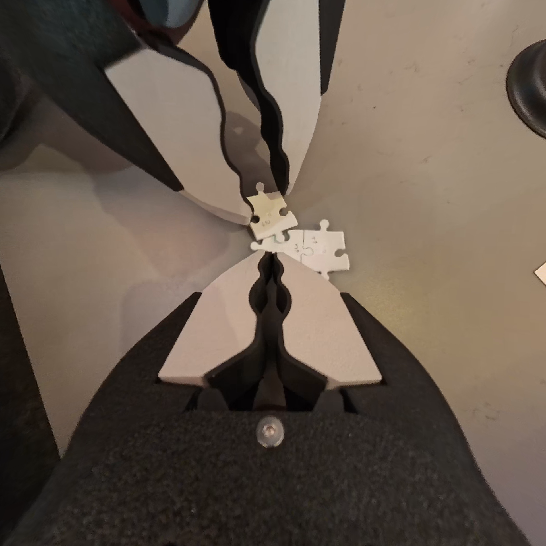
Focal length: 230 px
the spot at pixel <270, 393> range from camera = 13.6 cm
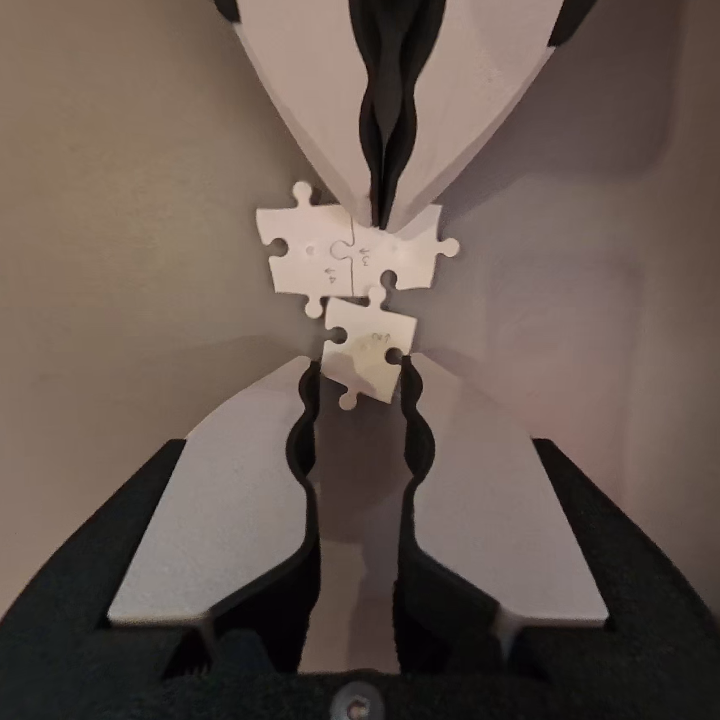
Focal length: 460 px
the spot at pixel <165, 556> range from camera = 6.8 cm
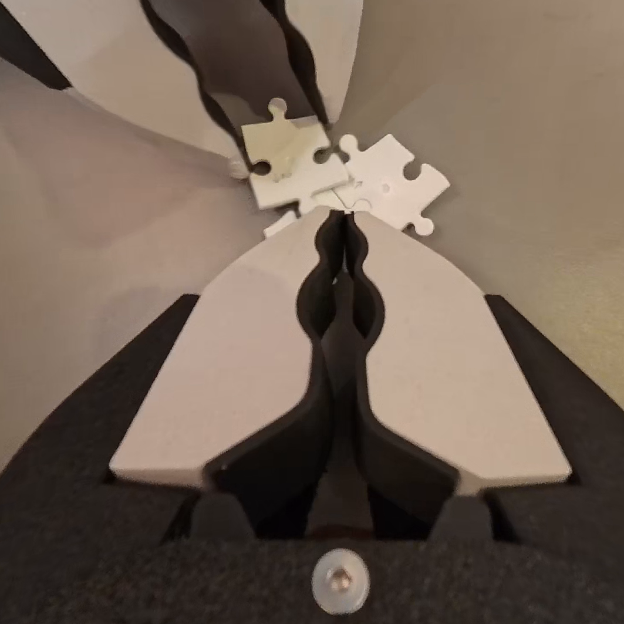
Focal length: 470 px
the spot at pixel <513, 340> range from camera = 8.4 cm
